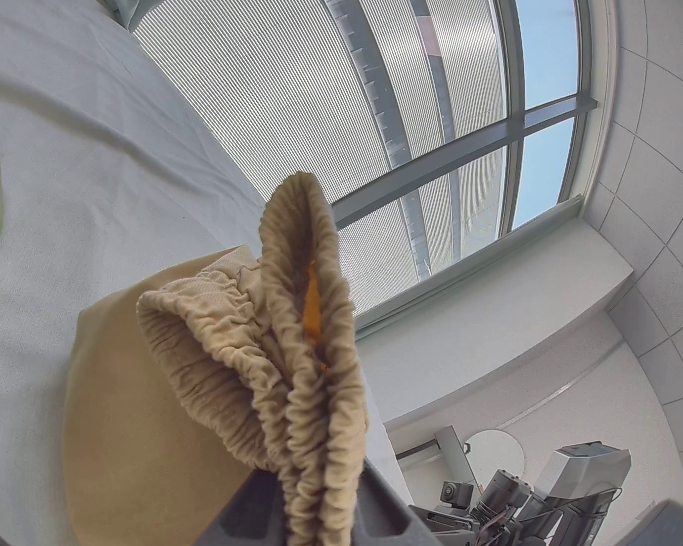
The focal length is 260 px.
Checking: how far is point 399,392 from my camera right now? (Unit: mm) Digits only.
1869
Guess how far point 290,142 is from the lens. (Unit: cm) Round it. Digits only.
113
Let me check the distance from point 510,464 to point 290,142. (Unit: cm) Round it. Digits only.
305
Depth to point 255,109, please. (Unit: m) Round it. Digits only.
0.96
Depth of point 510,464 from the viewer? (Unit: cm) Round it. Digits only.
176
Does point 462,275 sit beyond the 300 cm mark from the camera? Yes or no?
No.
